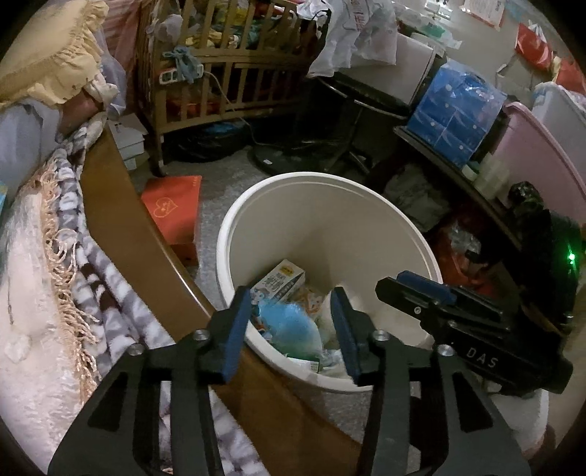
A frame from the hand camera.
### depth of point (x=170, y=296)
(Unit: metres)
0.15 m.

### the camera and the white bin at (x=329, y=205) less than 0.43 m apart?
Yes.

### Depth of point (x=378, y=268) from the viewer? (Unit: metres)
0.34 m.

### How far is the white bin at (x=329, y=205) from point (x=468, y=184)? (Unit: metres)
0.63 m.

